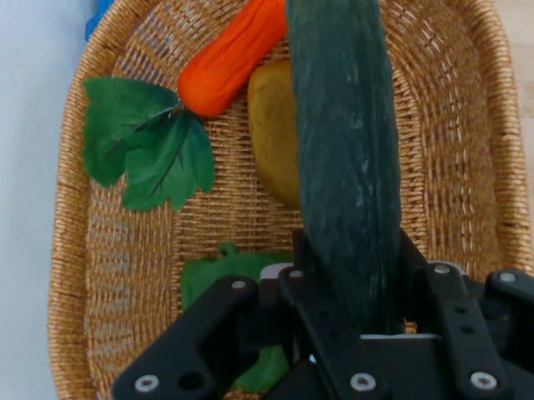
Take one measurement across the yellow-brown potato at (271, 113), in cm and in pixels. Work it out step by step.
Actual span ~ 8.5 cm
Endpoints: (268, 63), (277, 198)
Span in the image = sqrt((277 - 268)**2 + (198 - 63)**2) = 135 px
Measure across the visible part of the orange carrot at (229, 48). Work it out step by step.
Actual span ~ 3.1 cm
Endpoints: (216, 38), (254, 68)
Span in the image = sqrt((254 - 216)**2 + (68 - 38)**2) = 48 px
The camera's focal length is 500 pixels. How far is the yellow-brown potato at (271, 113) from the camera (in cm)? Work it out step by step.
Depth = focal length * actual span / span in the image = 500 * 8.5 / 135 = 31.5 cm
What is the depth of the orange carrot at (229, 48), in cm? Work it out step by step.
Depth = focal length * actual span / span in the image = 500 * 3.1 / 48 = 32.3 cm
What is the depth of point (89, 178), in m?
0.334
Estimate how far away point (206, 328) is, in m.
0.122
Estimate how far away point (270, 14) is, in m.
0.311
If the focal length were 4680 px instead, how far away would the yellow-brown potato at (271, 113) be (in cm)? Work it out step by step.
Depth = focal length * actual span / span in the image = 4680 * 8.5 / 135 = 294.7 cm
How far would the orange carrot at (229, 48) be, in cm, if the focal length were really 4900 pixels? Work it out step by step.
Depth = focal length * actual span / span in the image = 4900 * 3.1 / 48 = 316.5 cm
